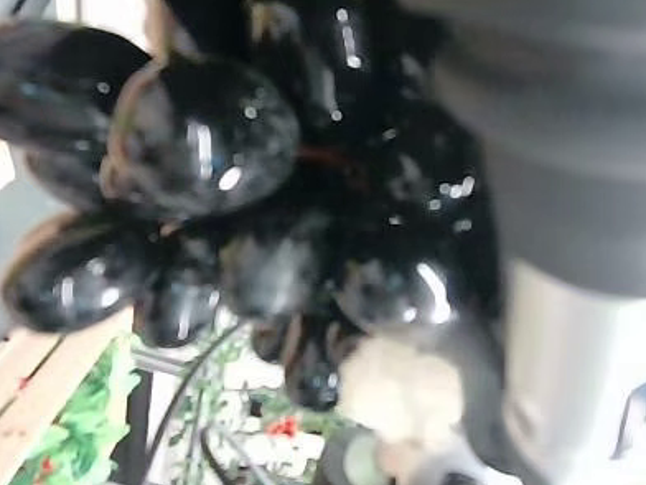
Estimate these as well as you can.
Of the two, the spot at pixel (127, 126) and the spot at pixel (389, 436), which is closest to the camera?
spot at pixel (127, 126)
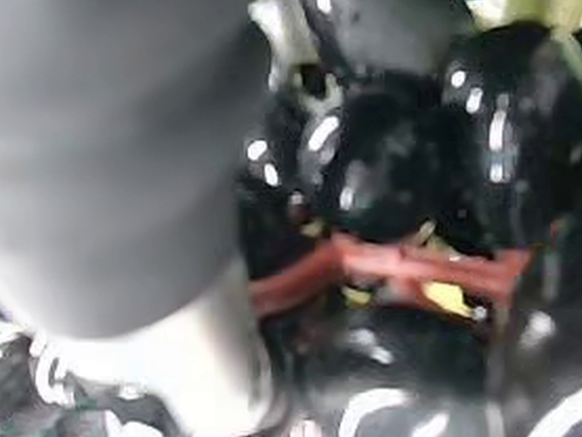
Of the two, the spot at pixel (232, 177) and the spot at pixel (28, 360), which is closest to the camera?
spot at pixel (232, 177)
